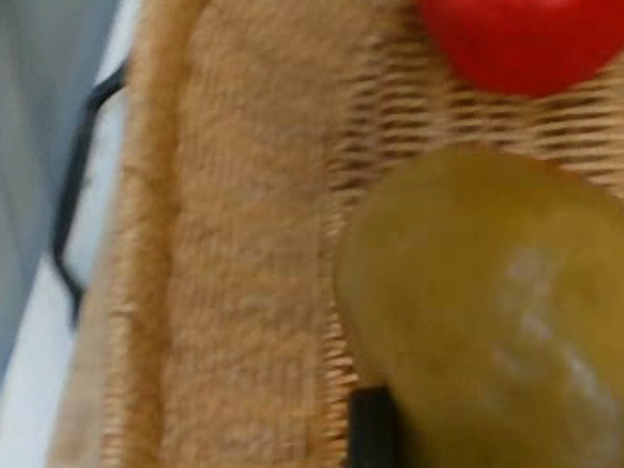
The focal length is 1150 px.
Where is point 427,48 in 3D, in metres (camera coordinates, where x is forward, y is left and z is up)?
(0.397, -0.040, 0.064)

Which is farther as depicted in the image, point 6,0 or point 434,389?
point 6,0

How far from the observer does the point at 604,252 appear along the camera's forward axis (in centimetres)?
17.4

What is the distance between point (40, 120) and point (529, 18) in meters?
0.426

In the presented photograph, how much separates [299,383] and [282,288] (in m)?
0.032

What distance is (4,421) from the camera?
1.349ft

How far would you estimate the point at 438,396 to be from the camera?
6.72 inches

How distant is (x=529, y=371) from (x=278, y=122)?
0.774ft

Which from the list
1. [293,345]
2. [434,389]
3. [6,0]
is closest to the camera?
[434,389]

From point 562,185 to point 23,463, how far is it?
274mm

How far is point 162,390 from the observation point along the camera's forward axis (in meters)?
0.329

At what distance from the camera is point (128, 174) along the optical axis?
330 mm

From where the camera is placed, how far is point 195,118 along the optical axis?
1.175 feet

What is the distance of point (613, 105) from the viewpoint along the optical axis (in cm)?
37.7

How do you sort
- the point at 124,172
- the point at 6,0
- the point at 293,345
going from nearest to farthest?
1. the point at 124,172
2. the point at 293,345
3. the point at 6,0

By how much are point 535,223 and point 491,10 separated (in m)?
0.175

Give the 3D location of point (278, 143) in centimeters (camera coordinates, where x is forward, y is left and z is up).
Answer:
(38.8, 1.1, 3.1)

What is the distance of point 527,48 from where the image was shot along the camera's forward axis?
345 mm

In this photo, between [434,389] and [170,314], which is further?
[170,314]

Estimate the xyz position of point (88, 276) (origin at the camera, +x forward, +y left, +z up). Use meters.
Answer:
(0.420, 0.081, -0.016)

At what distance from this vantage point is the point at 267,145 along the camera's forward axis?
38.5 centimetres

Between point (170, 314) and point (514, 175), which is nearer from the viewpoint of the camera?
point (514, 175)

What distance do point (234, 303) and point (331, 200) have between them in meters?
0.052
